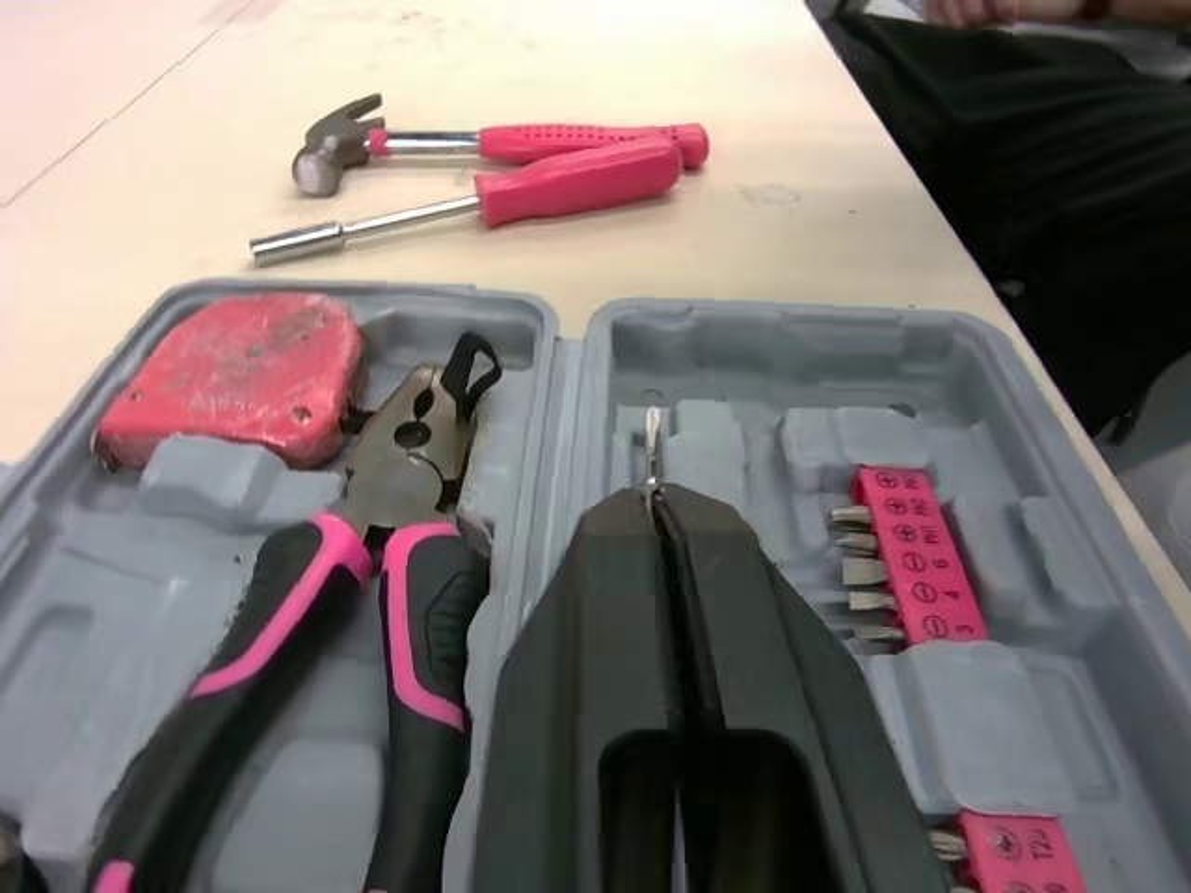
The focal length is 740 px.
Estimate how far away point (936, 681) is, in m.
0.14
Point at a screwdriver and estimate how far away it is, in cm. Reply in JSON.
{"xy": [615, 175], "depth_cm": 30.1}
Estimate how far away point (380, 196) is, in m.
0.32
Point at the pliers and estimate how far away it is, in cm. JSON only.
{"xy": [406, 460], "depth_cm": 17.8}
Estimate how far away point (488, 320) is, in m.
0.22
